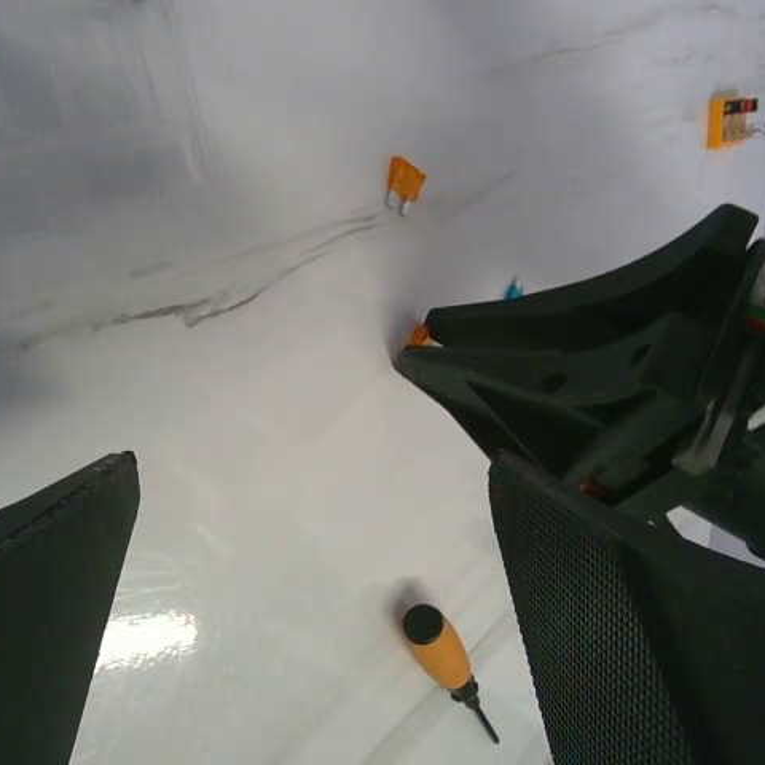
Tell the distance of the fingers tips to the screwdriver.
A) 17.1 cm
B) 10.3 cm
A

